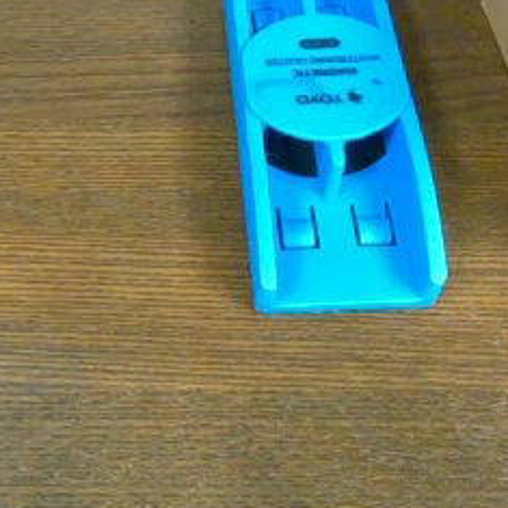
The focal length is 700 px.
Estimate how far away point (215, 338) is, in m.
0.203
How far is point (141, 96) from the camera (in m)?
0.250
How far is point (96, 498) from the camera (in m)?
0.183
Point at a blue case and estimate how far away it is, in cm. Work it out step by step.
Location: (346, 236)
Edges: (240, 140), (419, 122)
Size in the image = √((419 - 240)² + (140 - 122)²) = 180 px
Actual size ≈ 5.4 cm
Depth = focal length × actual size / size in the image = 700 × 5.4 / 180 = 21.0 cm
